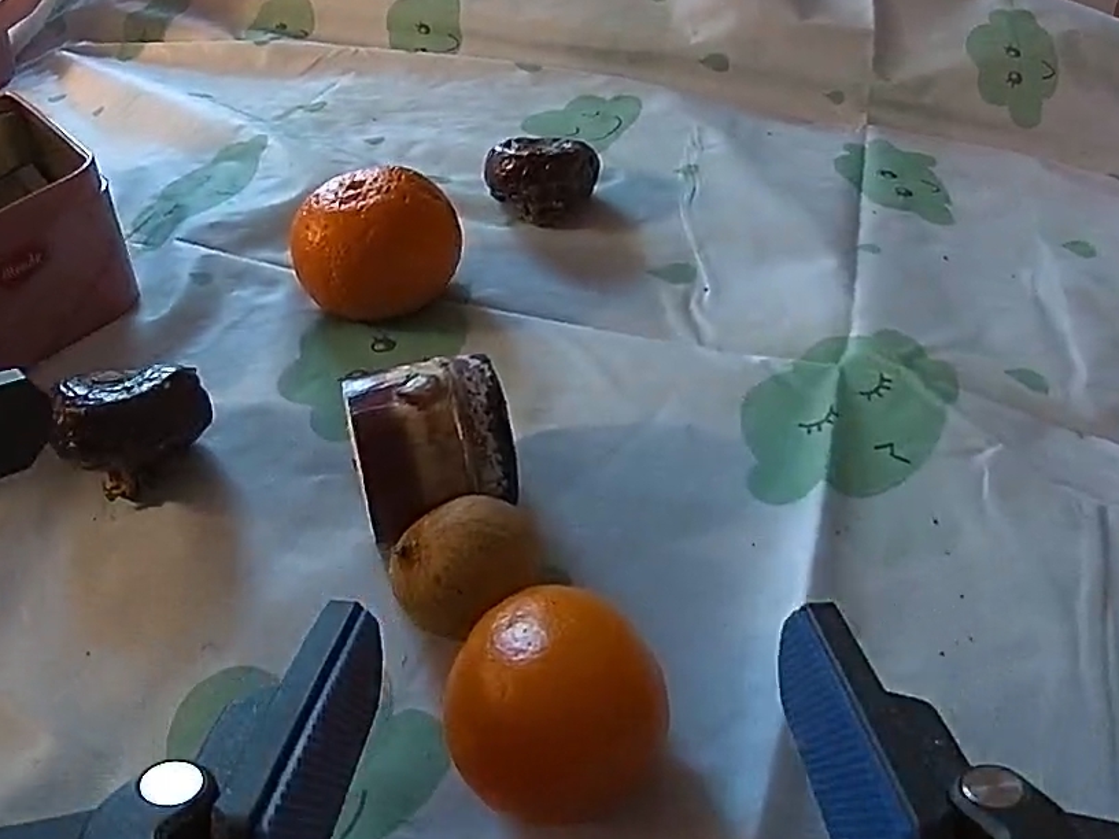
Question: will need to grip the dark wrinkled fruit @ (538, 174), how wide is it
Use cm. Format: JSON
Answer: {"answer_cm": 3.5}

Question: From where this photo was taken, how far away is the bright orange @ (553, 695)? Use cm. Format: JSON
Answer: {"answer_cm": 11.1}

